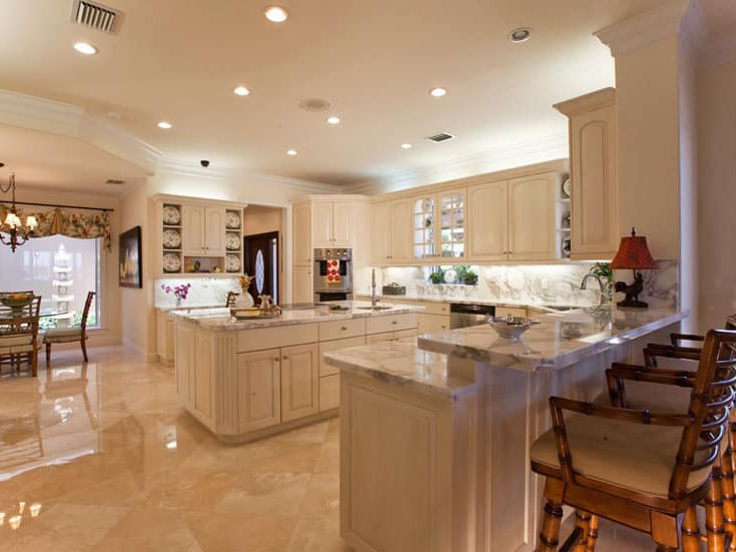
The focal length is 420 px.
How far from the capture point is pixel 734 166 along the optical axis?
3.02 meters

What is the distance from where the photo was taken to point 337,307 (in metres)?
4.16

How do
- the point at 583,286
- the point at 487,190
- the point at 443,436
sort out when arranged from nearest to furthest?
1. the point at 443,436
2. the point at 583,286
3. the point at 487,190

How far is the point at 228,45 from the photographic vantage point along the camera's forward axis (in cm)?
289

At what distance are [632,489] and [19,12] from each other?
12.6 feet

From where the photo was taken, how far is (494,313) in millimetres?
5036

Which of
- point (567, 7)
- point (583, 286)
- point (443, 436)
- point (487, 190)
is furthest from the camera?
point (487, 190)

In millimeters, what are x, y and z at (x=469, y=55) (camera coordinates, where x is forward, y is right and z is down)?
(3086, 731, -1600)

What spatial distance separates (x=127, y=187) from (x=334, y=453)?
18.6 ft

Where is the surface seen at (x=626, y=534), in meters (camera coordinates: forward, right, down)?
(2.09, 1.25, 1.26)

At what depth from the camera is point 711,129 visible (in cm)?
311

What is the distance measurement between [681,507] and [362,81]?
333 cm

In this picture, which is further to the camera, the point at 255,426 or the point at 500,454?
the point at 255,426

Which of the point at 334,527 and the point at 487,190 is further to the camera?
the point at 487,190

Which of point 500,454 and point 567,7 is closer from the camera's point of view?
point 500,454

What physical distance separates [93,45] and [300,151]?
2.85m

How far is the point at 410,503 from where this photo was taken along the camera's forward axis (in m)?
1.57

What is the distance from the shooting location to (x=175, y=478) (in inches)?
101

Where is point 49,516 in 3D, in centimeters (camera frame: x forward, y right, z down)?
(216, -168, 127)

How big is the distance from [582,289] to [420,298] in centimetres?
203

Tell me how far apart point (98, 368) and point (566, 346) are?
5900 mm

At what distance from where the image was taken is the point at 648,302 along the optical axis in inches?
108

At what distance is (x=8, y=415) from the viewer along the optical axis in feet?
11.9
